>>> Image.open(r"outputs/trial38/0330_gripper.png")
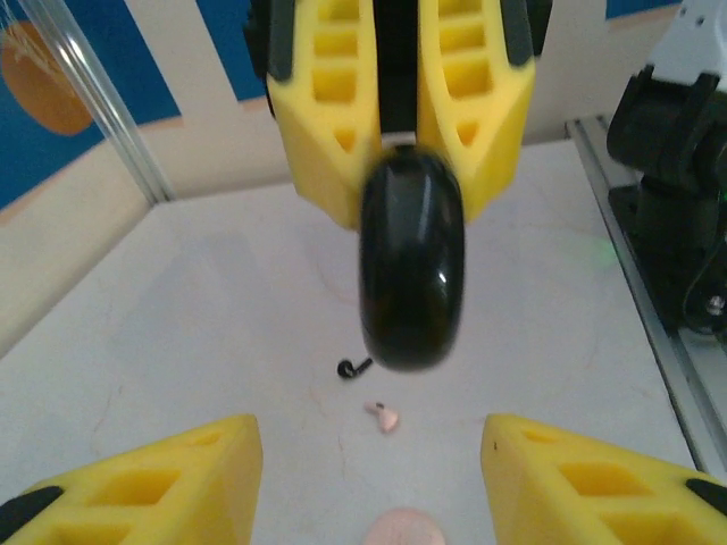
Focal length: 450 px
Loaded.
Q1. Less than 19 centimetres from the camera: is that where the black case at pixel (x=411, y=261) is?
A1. yes

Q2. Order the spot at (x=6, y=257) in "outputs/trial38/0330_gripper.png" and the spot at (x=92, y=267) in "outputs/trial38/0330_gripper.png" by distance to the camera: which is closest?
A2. The closer one is the spot at (x=6, y=257) in "outputs/trial38/0330_gripper.png".

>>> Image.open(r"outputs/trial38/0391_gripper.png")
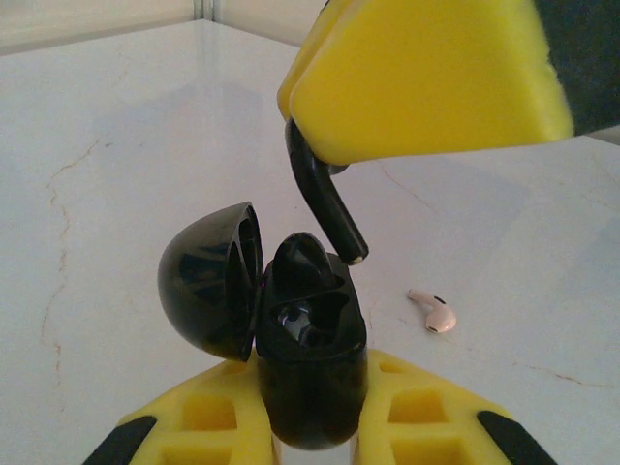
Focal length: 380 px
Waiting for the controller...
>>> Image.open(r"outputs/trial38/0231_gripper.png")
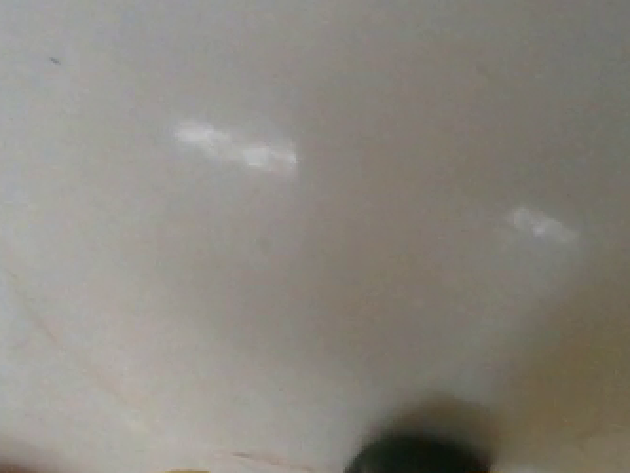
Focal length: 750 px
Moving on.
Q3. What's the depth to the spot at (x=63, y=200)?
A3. 10.1 centimetres or so.

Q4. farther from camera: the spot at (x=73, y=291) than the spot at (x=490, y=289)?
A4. yes

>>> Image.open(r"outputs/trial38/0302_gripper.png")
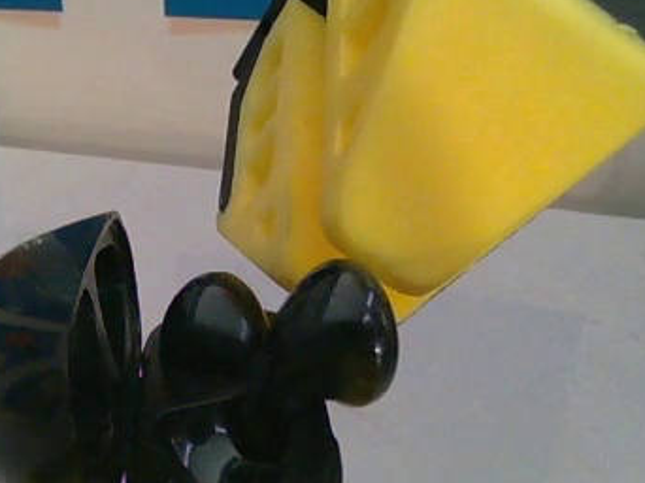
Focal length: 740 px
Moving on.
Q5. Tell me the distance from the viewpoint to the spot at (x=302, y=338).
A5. Close to 7.3 centimetres.

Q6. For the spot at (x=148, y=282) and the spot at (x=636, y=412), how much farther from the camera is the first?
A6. Roughly 9.6 centimetres farther from the camera.

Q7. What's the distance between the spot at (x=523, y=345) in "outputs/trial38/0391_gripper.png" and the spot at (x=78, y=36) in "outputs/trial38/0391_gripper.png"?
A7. Just about 62.2 centimetres.

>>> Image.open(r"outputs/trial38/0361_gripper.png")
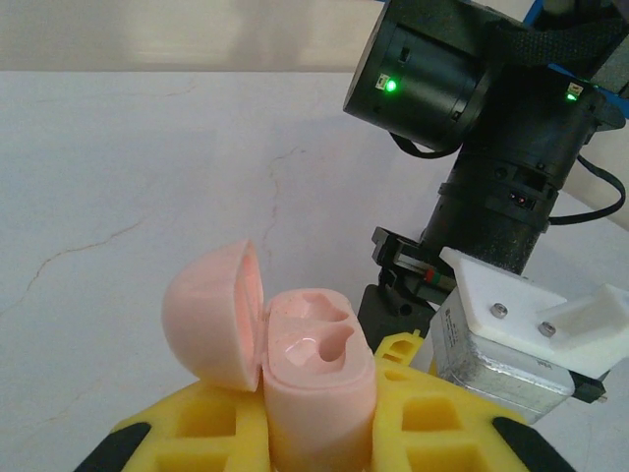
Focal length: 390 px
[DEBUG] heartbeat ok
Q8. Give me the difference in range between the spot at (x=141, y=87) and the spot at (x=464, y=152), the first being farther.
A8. 26.6 centimetres.

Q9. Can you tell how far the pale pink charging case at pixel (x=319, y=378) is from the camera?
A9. That's 6.3 centimetres.

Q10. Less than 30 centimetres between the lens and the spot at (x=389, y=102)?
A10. yes

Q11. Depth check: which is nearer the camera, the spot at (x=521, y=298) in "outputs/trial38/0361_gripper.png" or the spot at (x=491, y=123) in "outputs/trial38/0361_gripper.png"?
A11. That would be the spot at (x=521, y=298) in "outputs/trial38/0361_gripper.png".

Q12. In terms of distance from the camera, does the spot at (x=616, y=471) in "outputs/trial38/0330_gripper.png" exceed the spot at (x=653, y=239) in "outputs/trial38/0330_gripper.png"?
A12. no

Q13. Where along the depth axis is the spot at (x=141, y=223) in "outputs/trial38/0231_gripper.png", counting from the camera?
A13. Roughly 9.8 centimetres.

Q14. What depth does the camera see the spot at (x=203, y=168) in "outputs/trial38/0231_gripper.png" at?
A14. Looks like 8.9 centimetres.

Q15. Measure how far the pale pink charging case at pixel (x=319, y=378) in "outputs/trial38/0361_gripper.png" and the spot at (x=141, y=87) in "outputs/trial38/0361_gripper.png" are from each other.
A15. Straight line: 51.0 centimetres.

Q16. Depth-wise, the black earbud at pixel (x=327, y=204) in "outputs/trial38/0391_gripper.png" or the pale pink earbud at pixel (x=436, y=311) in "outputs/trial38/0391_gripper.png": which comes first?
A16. Looks like the black earbud.

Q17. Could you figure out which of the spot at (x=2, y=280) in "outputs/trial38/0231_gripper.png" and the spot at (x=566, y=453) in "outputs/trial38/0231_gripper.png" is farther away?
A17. The spot at (x=2, y=280) in "outputs/trial38/0231_gripper.png" is deeper.

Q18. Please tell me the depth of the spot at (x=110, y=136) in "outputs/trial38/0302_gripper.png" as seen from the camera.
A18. 75.5 centimetres or so.

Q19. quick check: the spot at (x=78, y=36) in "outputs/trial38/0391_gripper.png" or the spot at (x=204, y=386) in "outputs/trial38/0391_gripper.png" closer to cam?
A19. Should be the spot at (x=204, y=386) in "outputs/trial38/0391_gripper.png".

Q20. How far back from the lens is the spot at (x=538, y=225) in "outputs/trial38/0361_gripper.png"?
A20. 19.3 centimetres or so.

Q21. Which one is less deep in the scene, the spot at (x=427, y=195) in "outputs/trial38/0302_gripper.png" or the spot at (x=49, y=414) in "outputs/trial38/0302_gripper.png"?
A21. the spot at (x=49, y=414) in "outputs/trial38/0302_gripper.png"

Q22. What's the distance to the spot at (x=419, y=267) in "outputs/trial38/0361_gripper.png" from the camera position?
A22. Its depth is about 19.6 centimetres.

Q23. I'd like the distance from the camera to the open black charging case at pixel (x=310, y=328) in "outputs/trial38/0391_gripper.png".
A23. Its depth is about 7.4 centimetres.

